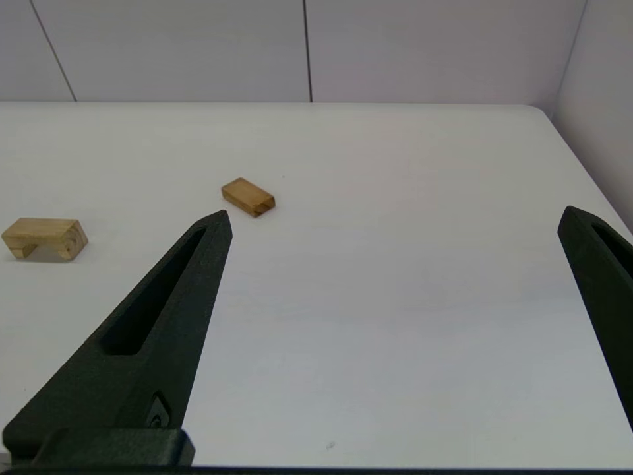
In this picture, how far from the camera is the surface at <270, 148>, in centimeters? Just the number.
56.5

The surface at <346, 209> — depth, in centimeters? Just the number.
44.4

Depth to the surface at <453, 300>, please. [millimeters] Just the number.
334

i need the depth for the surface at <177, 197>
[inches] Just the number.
19.0

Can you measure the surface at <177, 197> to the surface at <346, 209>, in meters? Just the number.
0.189

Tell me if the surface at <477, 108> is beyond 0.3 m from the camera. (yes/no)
Yes.

